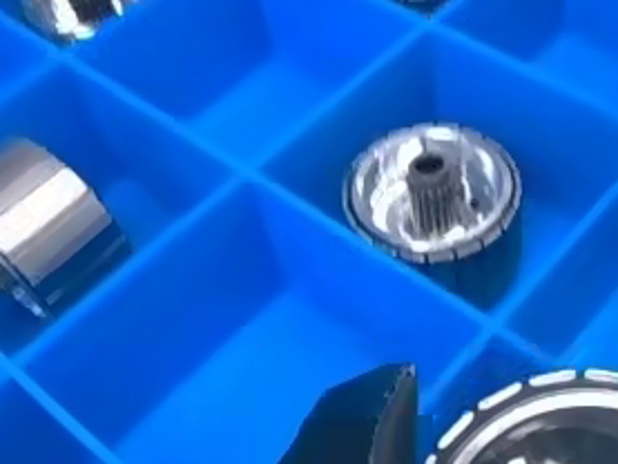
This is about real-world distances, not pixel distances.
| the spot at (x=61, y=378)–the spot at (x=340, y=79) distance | 9.9 cm |
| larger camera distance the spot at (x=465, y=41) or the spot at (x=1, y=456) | the spot at (x=465, y=41) |
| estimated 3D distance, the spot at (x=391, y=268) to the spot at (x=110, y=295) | 4.8 cm |
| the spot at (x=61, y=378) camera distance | 15.6 cm |
